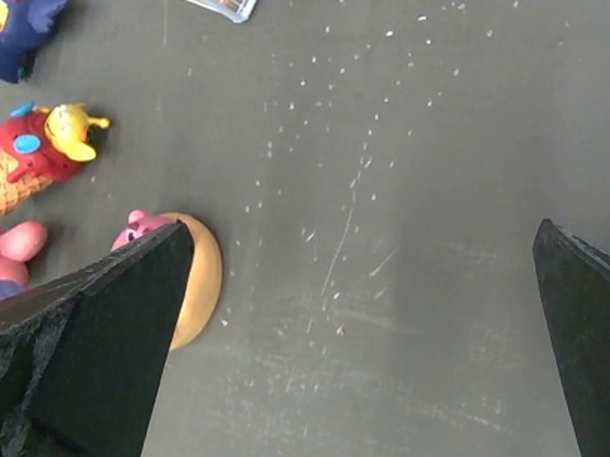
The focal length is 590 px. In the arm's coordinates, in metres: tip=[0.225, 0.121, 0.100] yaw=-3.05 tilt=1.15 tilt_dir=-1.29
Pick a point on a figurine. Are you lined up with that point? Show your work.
Figurine: pixel (12, 24)
Spot straight below the gripper: (452, 259)
Error right in the picture ≈ -0.228 m
Error up in the picture ≈ 0.126 m
Picture right, in the arm's axes = (cos(yaw), sin(yaw)) = (cos(-3.05), sin(-3.05)) = (-0.996, -0.091)
Picture up, in the arm's axes = (-sin(yaw), cos(yaw)) = (0.091, -0.996)
Move = error right · picture right + error up · picture up = -0.228 · (-0.996, -0.091) + 0.126 · (0.091, -0.996) = (0.239, -0.105) m
Target = tip + move = (0.225, 0.121) + (0.239, -0.105) = (0.464, 0.016) m
Length of the move = √(0.239² + (-0.105)²) = 0.261 m
Lined up (within 0.02 m)? 0.261 ≥ 0.02, so no
